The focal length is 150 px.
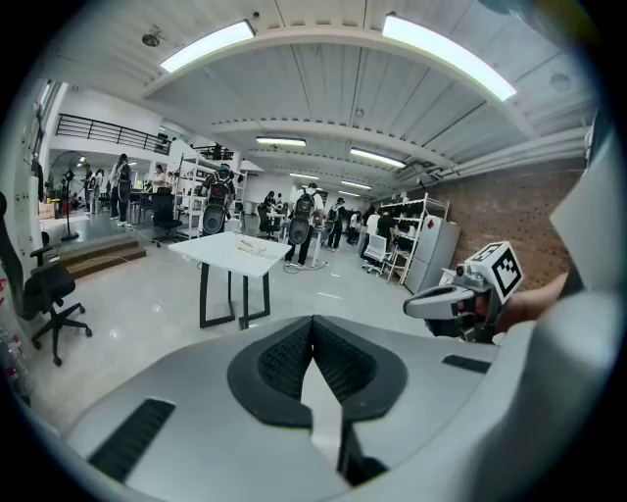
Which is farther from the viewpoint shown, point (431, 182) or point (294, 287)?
point (431, 182)

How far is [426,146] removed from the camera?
2185 millimetres

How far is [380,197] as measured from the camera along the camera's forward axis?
523.0 cm

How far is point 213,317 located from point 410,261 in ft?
11.684

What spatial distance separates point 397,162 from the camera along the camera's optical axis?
2.607 meters

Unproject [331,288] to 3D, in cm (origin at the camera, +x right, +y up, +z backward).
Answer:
(30.4, -64.9, -228.5)

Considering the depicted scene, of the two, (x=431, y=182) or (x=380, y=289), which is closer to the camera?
(x=380, y=289)

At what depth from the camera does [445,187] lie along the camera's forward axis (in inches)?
103.17

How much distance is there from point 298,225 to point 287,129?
2077 mm

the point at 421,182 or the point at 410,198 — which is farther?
the point at 410,198

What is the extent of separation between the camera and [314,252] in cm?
292.4

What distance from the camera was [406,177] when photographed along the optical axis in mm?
3532

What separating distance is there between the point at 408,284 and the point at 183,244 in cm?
361.1

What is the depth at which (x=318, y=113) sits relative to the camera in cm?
216.0

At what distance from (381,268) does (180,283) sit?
3.854 metres

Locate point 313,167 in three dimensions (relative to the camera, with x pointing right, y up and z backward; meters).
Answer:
(0.058, 2.999, -5.088)

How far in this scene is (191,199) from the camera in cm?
251.1
